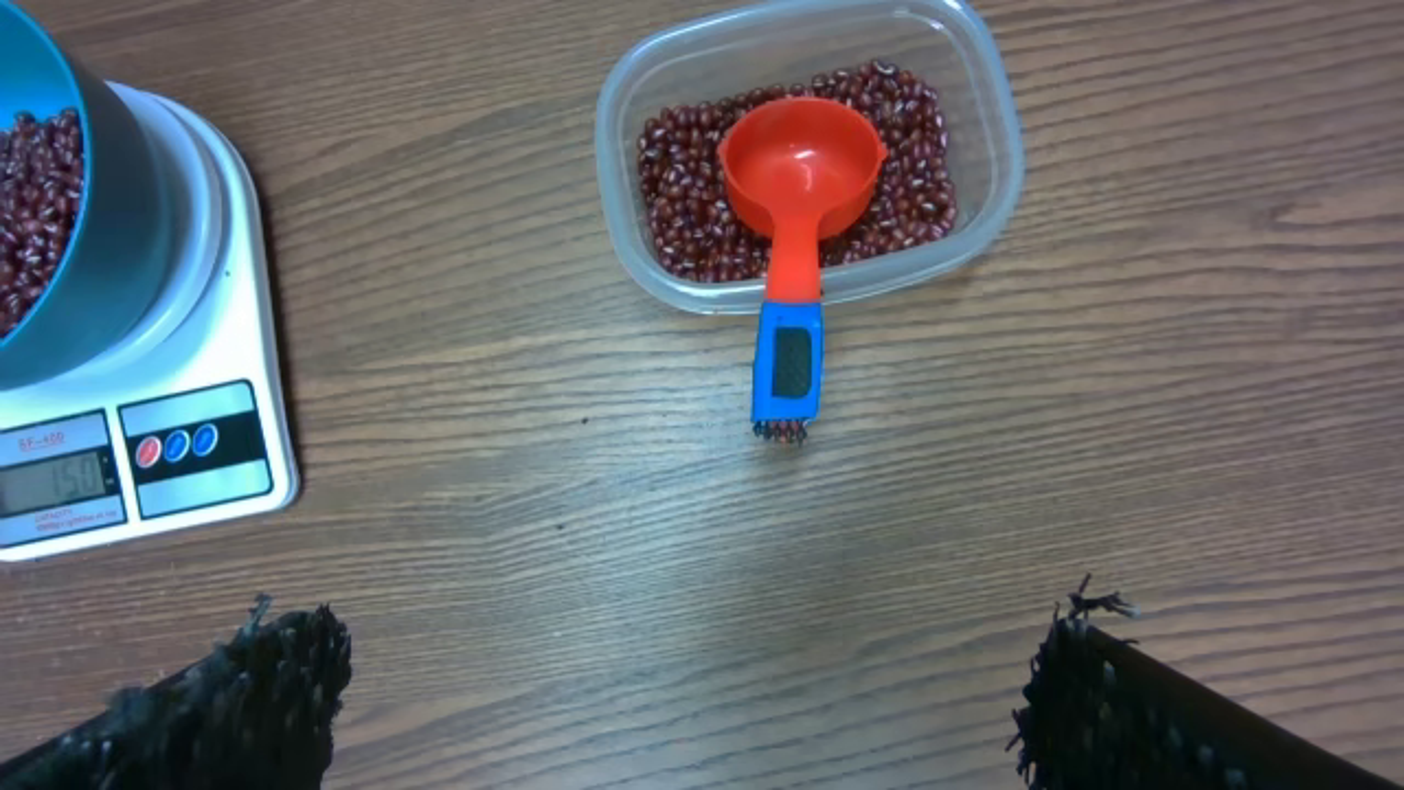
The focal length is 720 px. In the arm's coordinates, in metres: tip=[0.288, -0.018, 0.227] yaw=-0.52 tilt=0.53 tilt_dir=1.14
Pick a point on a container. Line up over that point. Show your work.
Container: at (762, 44)
Spot straight below the gripper: (724, 520)
Gap right in the picture ~ 0.016 m
Gap up in the picture ~ 0.196 m
Picture right, in the arm's axes = (cos(yaw), sin(yaw)) = (cos(-0.52), sin(-0.52)) = (0.868, -0.497)
Picture up, in the arm's axes = (-sin(yaw), cos(yaw)) = (0.497, 0.868)
Move = gap right * picture right + gap up * picture up = 0.016 * (0.868, -0.497) + 0.196 * (0.497, 0.868) = (0.111, 0.162) m
Target = tip + move = (0.288, -0.018) + (0.111, 0.162) = (0.399, 0.144) m
Distance to move = sqrt(0.111**2 + 0.162**2) = 0.196 m
Lined up to begin with (within 0.02 m)? 0.196 >= 0.02, so no
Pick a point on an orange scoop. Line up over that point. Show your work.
Orange scoop: at (801, 150)
Spot straight below the gripper: (724, 520)
Gap right in the picture ~ 0.035 m
Gap up in the picture ~ 0.165 m
Picture right, in the arm's axes = (cos(yaw), sin(yaw)) = (cos(-0.52), sin(-0.52)) = (0.868, -0.497)
Picture up, in the arm's axes = (-sin(yaw), cos(yaw)) = (0.497, 0.868)
Move = gap right * picture right + gap up * picture up = 0.035 * (0.868, -0.497) + 0.165 * (0.497, 0.868) = (0.112, 0.126) m
Target = tip + move = (0.288, -0.018) + (0.112, 0.126) = (0.400, 0.108) m
Distance to move = sqrt(0.112**2 + 0.126**2) = 0.169 m
Lined up to begin with (within 0.02 m)? 0.169 >= 0.02, so no
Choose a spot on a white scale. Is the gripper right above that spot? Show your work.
White scale: at (143, 439)
Spot straight below the gripper: (724, 520)
Gap right in the picture ~ -0.274 m
Gap up in the picture ~ 0.034 m
Picture right, in the arm's axes = (cos(yaw), sin(yaw)) = (cos(-0.52), sin(-0.52)) = (0.868, -0.497)
Picture up, in the arm's axes = (-sin(yaw), cos(yaw)) = (0.497, 0.868)
Move = gap right * picture right + gap up * picture up = -0.274 * (0.868, -0.497) + 0.034 * (0.497, 0.868) = (-0.221, 0.166) m
Target = tip + move = (0.288, -0.018) + (-0.221, 0.166) = (0.067, 0.148) m
Distance to move = sqrt((-0.221)**2 + 0.166**2) = 0.276 m
Lined up (within 0.02 m)? 0.276 >= 0.02, so no
